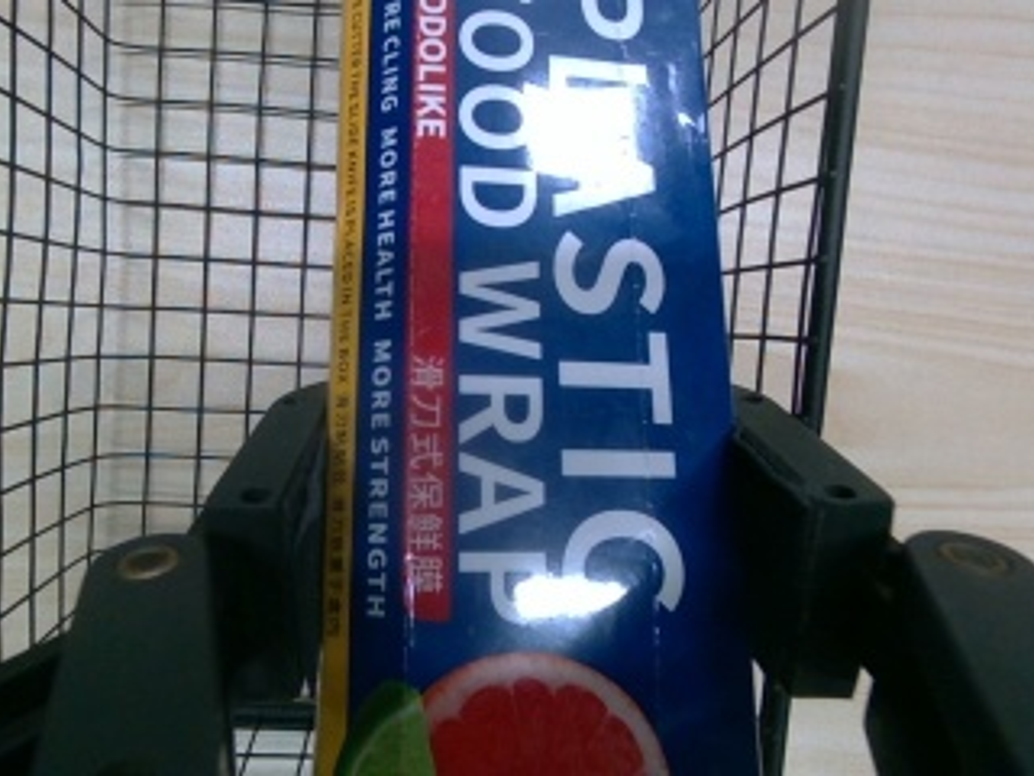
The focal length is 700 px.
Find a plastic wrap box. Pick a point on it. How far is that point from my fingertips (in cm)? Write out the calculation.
Where the fingertips would meet: pixel (509, 435), depth ≈ 11.4 cm
Plastic wrap box: pixel (541, 324), depth ≈ 8.1 cm
Forward = object depth - fingertip depth = 8.1 - 11.4 = -3.3 cm
Right of the fingertips ≈ 0.1 cm
Down from the fingertips ≈ -1.5 cm
Distance = √(forward² + right² + down²) = √((-3.3)² + 0.1² + (-1.5)²) = 3.6 cm
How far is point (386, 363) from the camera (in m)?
0.080
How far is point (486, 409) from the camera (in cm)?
7.8
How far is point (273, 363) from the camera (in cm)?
18.7
